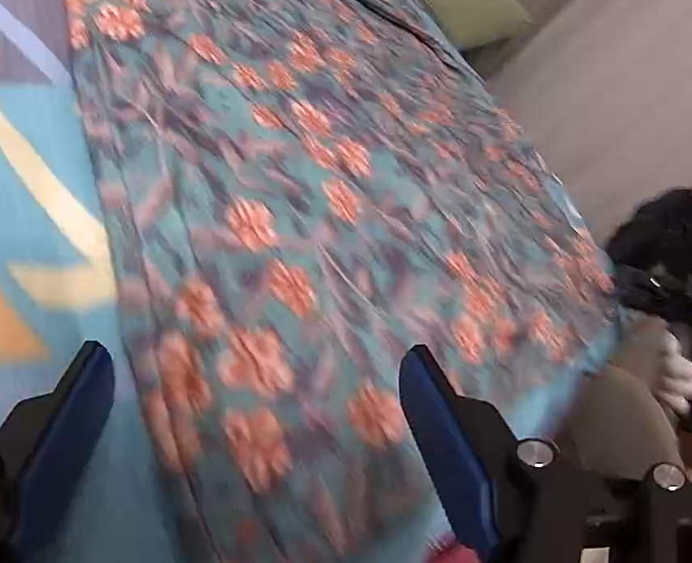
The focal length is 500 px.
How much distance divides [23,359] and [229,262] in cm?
6.5

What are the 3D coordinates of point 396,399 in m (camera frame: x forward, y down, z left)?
(0.158, 0.038, -0.017)

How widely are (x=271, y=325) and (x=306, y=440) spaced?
0.034 m

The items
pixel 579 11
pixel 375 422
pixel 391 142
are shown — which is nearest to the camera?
pixel 375 422

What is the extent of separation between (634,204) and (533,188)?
1084 millimetres

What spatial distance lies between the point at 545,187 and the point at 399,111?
24.0 cm

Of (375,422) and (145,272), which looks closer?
(145,272)

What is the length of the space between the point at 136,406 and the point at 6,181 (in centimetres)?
7.0

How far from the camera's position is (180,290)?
0.413ft

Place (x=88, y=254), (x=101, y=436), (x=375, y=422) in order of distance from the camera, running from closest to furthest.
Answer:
1. (x=101, y=436)
2. (x=88, y=254)
3. (x=375, y=422)

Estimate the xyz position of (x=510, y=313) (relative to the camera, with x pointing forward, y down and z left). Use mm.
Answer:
(229, 16, -78)

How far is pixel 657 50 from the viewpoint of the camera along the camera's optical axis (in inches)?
44.26

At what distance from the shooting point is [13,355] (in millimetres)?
92

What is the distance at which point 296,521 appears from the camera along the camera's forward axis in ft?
0.372

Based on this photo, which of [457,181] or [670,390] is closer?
[457,181]

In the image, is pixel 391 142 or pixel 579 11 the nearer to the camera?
pixel 391 142

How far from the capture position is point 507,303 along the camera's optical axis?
23.3 cm

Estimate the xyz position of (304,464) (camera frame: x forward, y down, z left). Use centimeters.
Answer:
(12.3, 4.8, 0.9)

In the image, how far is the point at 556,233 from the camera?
366 millimetres

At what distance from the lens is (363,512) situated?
0.420 feet

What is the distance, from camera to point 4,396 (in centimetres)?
8.7

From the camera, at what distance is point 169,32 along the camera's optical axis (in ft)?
0.581

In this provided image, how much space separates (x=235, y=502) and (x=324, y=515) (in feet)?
0.084
